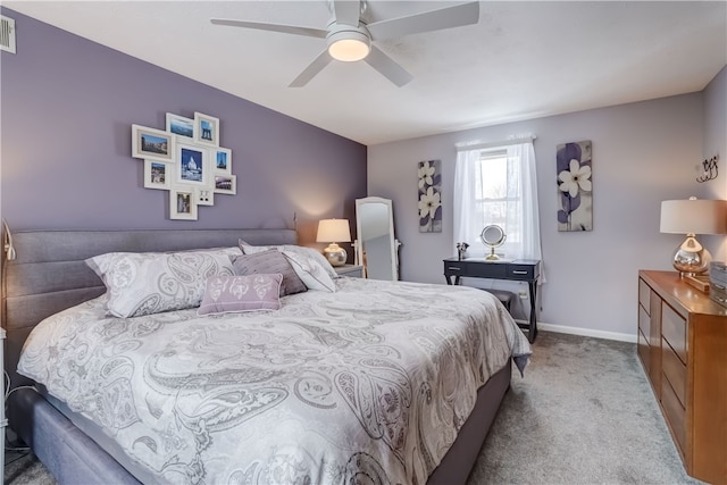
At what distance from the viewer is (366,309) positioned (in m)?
1.87

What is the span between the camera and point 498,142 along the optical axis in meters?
3.94

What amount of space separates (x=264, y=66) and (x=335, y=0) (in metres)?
1.18

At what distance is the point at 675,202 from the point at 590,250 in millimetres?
1186

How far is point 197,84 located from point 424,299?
8.34ft

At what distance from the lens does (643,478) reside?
1578 millimetres

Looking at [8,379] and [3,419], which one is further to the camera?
[8,379]

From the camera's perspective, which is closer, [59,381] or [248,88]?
[59,381]

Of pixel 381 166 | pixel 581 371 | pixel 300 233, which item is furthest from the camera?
pixel 381 166

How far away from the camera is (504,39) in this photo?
2.20 m

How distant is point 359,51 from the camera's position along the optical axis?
1834 millimetres

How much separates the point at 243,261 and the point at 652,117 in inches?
157

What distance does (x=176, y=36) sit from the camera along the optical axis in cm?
216

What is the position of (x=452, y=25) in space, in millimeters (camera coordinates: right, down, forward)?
(437, -1062, 1639)

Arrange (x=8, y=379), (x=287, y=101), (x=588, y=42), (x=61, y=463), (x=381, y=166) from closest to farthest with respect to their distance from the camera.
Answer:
(x=61, y=463) < (x=8, y=379) < (x=588, y=42) < (x=287, y=101) < (x=381, y=166)

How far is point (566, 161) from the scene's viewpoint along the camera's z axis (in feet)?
11.9

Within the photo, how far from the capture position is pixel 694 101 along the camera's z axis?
10.1 feet

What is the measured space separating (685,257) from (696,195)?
1027mm

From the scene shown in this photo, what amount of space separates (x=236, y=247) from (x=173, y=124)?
1.06 meters

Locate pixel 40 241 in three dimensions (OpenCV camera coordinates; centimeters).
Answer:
(-182, -1, 188)

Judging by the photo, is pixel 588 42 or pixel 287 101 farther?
pixel 287 101

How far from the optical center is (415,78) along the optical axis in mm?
2787

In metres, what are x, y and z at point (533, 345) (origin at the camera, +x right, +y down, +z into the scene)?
(1.71, 1.04, 3.36)
